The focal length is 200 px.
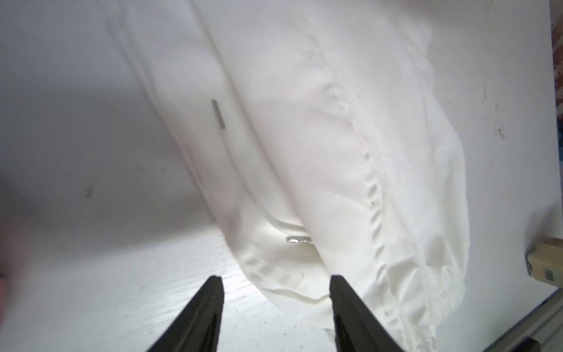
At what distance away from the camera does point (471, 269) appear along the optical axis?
10.31 inches

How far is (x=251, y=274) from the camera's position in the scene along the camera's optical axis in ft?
0.514

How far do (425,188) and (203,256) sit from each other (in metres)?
0.211

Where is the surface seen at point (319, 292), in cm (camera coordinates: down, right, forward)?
(9.7, 3.6, 17.1)

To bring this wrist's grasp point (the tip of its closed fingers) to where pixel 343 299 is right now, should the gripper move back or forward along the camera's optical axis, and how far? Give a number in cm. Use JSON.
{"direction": "back", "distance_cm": 1.9}

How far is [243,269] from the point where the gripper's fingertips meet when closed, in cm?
6.9

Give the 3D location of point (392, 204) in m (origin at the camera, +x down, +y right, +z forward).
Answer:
(0.025, 0.096, 0.167)

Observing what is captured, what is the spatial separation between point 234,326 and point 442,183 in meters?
0.237

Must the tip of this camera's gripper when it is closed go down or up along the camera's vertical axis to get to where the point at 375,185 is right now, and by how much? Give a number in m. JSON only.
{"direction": "up", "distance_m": 0.041}

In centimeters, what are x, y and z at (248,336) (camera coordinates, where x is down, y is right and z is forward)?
(12.4, -2.4, 15.9)

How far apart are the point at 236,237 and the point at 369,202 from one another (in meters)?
0.105

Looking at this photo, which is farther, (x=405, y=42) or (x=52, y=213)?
(x=405, y=42)

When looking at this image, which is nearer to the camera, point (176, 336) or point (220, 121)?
point (176, 336)

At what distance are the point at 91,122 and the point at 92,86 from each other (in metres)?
0.021

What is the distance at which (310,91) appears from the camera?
132 mm

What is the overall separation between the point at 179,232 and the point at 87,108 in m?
0.093

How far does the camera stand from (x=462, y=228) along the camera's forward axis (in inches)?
8.45

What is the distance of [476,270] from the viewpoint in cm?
26.6

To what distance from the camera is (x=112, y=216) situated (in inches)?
5.02

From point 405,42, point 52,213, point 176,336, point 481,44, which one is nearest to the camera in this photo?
point 176,336

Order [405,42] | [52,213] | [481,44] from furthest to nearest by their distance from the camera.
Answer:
[481,44] → [405,42] → [52,213]

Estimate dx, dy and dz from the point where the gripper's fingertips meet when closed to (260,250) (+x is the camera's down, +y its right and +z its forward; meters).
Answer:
(0.009, -0.015, 0.063)

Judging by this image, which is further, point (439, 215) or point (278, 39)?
point (439, 215)

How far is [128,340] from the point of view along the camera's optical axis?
0.429 feet

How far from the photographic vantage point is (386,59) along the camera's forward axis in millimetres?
172

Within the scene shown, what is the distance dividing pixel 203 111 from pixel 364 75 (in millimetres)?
129

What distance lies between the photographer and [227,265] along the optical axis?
15.3 centimetres
